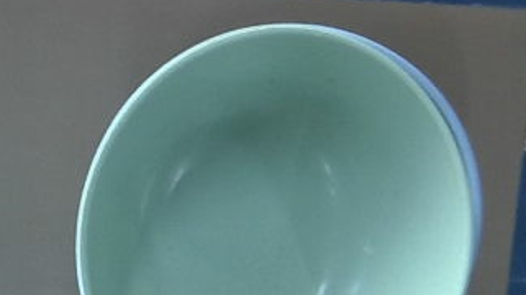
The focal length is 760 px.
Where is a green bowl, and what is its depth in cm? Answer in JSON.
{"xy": [281, 210], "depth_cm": 30.7}
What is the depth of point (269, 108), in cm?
29.1
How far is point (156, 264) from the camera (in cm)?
30.1
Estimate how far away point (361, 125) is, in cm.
27.6
